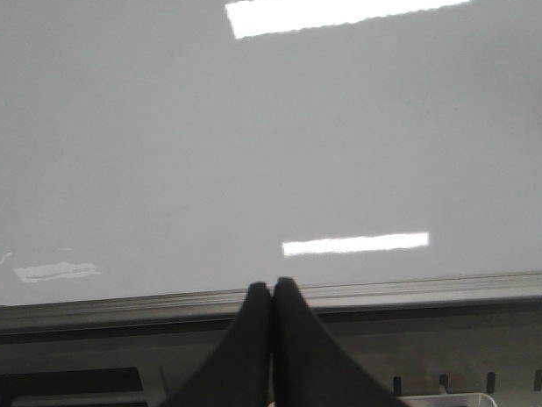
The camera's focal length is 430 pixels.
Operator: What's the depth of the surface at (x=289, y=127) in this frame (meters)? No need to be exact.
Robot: 0.34
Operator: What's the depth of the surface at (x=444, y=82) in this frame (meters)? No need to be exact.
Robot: 0.33
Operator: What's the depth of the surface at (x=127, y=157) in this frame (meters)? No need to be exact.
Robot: 0.36
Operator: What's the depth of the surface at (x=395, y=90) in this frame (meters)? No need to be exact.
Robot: 0.34
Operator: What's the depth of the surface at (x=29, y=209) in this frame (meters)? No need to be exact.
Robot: 0.37
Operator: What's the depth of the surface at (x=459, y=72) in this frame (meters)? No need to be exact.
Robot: 0.33
